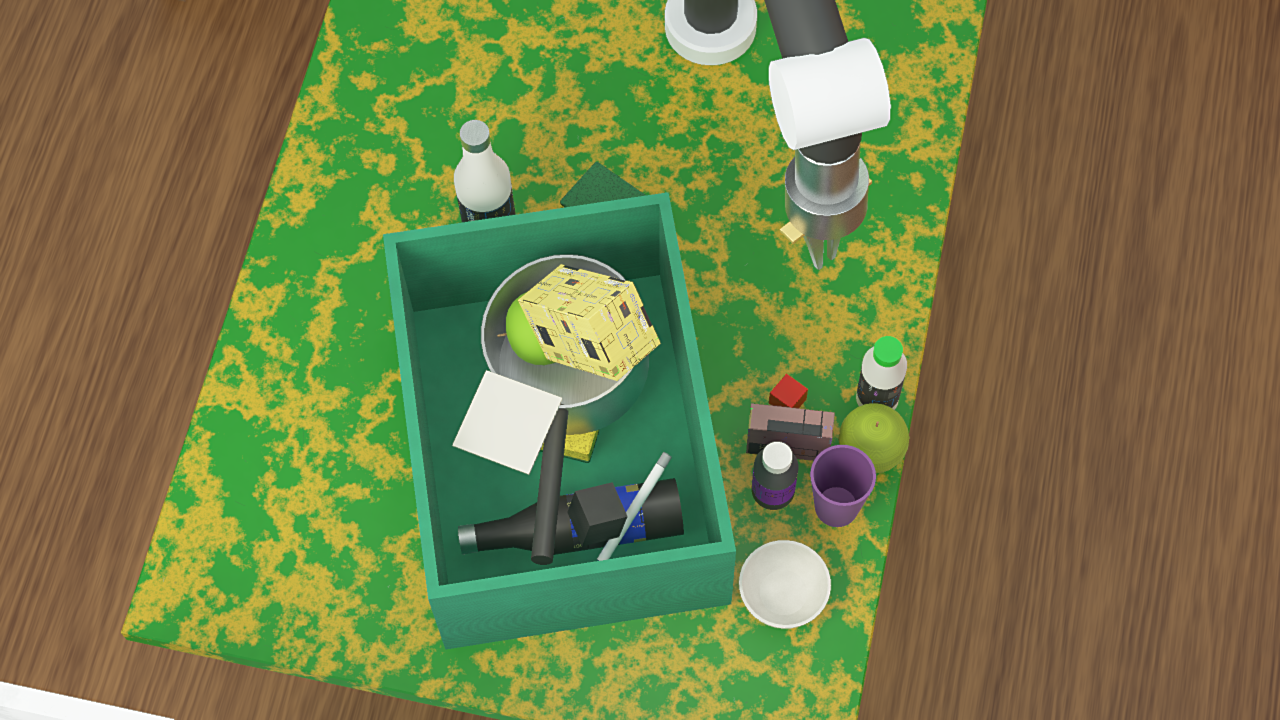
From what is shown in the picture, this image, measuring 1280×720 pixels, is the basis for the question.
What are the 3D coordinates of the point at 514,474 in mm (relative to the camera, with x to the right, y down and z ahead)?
(-134, 122, 2249)

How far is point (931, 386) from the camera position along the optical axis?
3.240 metres

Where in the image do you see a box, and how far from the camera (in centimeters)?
(790, 430), 219.2 centimeters

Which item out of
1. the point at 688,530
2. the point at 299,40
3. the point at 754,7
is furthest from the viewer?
the point at 299,40

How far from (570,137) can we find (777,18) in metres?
0.550

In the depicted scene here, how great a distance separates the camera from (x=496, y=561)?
2209 mm

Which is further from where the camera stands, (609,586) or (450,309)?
(450,309)

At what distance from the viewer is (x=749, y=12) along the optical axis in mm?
2446

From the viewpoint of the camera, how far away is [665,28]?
2467mm

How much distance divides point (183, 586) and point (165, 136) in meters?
1.405

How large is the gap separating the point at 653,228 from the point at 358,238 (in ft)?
1.170

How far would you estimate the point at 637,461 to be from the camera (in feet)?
7.392

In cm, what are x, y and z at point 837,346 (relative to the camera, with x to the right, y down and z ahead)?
(21.7, -1.5, 230.9)

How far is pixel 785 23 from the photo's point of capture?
1906mm

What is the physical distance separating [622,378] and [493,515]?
0.709ft

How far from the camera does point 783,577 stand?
219.7 centimetres

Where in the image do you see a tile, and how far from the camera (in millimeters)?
(507, 422), 2140 millimeters

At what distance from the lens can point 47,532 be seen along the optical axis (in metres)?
3.161

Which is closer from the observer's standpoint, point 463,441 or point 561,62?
point 463,441
